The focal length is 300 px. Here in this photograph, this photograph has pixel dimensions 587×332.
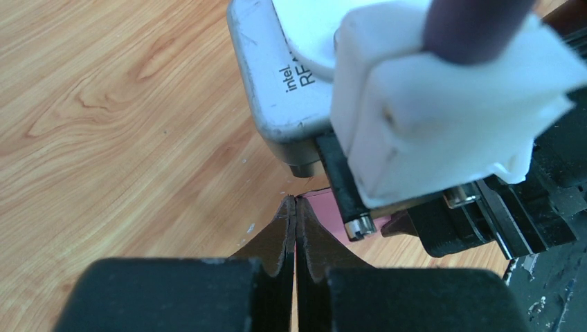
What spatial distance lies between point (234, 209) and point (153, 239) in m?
0.061

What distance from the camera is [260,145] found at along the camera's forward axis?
24.8 centimetres

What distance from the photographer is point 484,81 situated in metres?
0.043

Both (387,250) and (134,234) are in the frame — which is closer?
(134,234)

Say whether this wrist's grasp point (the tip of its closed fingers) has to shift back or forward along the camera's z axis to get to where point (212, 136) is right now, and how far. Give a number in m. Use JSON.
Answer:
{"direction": "forward", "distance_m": 0.091}

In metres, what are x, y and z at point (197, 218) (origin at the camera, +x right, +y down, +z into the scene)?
(-0.076, 0.037, 0.224)

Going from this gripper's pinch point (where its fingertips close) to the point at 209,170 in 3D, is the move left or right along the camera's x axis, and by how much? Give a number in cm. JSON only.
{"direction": "left", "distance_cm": 6.9}

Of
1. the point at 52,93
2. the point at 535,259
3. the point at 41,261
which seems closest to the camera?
the point at 41,261

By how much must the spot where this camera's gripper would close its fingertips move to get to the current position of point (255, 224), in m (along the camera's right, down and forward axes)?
(-0.033, 0.026, 0.084)

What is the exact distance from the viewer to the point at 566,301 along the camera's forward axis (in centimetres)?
28.4

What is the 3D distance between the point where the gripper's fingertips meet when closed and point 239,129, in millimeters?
120

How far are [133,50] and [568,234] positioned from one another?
0.285 meters

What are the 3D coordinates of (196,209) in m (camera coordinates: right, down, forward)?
(-0.077, 0.031, 0.225)

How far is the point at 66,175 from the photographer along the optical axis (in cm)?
20.8

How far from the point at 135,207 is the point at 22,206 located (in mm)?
69

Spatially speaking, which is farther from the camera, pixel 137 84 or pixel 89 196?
pixel 137 84

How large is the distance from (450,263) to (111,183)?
289 mm

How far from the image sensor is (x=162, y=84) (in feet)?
0.786

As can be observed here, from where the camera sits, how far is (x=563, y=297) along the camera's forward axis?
0.934 ft

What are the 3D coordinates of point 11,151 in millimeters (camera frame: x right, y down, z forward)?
(-198, -12, 203)

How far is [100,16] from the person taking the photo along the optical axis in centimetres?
23.9

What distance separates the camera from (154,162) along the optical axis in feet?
0.739

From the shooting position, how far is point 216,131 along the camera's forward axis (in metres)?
0.242

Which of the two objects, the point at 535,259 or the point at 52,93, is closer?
the point at 52,93

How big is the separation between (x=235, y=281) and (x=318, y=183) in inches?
8.77

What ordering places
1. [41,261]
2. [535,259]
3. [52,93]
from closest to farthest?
[41,261], [52,93], [535,259]

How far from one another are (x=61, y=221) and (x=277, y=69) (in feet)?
0.726
